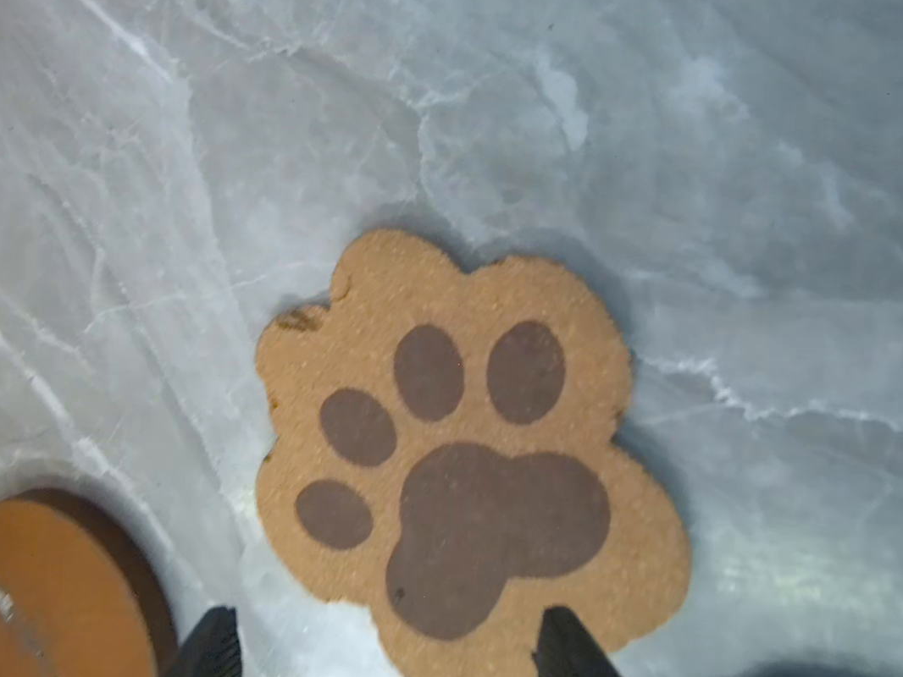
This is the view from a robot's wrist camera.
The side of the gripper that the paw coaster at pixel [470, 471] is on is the right.
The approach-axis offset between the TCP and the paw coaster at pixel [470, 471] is 6 cm.
